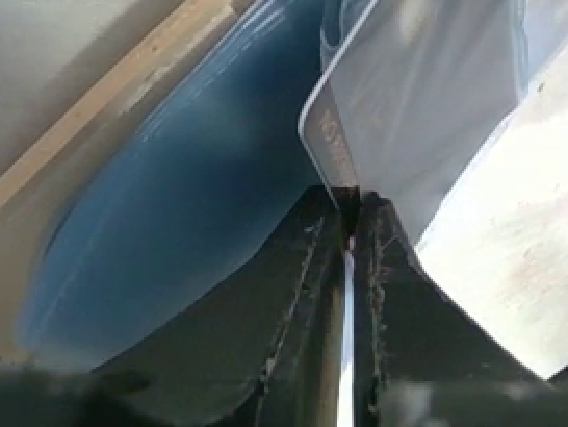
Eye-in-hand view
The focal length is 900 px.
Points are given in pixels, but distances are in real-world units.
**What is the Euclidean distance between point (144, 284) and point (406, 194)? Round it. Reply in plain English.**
Looks like 6 centimetres.

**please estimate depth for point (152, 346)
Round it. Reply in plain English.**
About 9 centimetres.

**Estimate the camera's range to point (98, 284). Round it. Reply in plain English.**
It's about 14 centimetres away.

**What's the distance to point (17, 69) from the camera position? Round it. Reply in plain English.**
It's about 11 centimetres away.

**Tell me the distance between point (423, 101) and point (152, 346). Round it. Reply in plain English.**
They're about 9 centimetres apart.

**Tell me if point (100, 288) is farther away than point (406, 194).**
no

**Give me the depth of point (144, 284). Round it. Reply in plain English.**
It's about 14 centimetres away.

